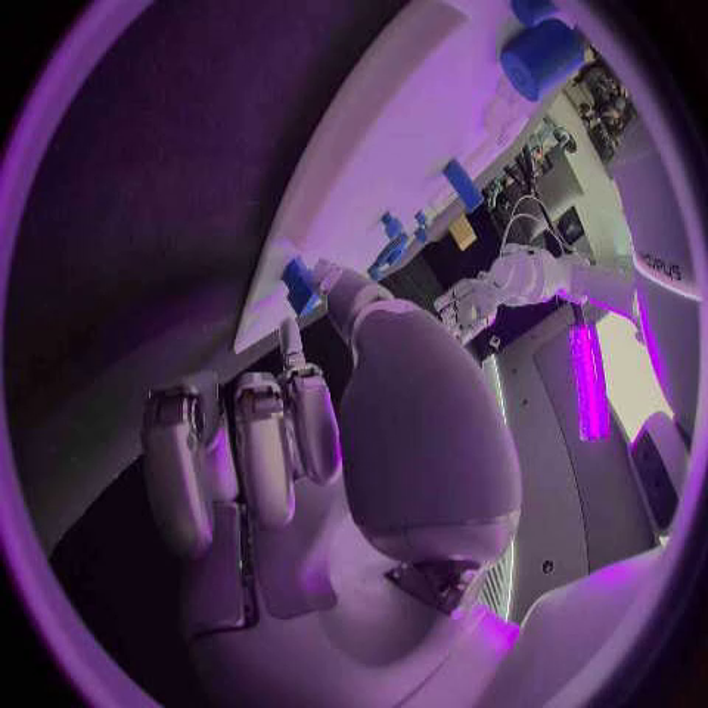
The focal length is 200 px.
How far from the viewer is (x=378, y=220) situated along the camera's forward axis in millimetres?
148

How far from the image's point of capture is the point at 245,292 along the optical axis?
0.120 m

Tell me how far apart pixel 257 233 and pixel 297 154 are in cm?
3.8

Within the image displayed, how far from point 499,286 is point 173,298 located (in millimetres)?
472

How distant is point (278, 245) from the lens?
3.83 inches

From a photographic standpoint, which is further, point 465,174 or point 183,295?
point 465,174

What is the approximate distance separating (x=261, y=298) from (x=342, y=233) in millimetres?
66

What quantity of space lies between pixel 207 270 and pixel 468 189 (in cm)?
18.8

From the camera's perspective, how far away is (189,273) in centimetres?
7.1

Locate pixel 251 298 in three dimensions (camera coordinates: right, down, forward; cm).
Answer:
(-6.4, -2.9, 12.1)

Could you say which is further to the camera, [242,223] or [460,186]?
[460,186]

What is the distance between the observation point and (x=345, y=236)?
0.132 metres

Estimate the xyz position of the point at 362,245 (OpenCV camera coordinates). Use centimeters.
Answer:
(1.3, -8.3, 17.9)

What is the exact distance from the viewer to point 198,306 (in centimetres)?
9.2

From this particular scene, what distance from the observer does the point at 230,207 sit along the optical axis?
6.4 centimetres

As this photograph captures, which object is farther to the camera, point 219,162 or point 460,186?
point 460,186

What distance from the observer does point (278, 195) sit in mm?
77

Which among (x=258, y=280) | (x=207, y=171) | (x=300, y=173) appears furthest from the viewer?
(x=258, y=280)

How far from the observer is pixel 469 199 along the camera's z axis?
12.8 cm

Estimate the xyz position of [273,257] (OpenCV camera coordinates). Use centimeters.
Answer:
(-4.2, -4.4, 10.3)

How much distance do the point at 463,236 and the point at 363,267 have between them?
75.77 inches

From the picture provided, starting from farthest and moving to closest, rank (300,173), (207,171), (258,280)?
(258,280)
(300,173)
(207,171)

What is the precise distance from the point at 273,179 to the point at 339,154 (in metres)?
0.029
